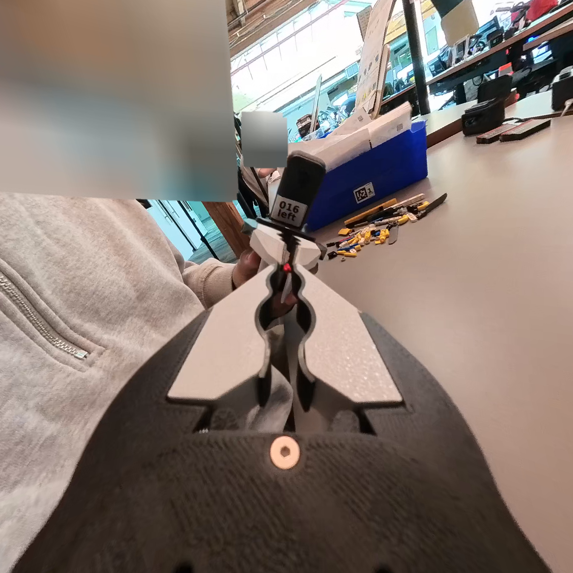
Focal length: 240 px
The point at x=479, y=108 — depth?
0.547 m
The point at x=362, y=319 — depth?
0.092 m
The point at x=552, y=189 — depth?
0.282 m
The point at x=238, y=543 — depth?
0.039 m
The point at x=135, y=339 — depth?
0.203 m
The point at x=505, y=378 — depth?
0.154 m
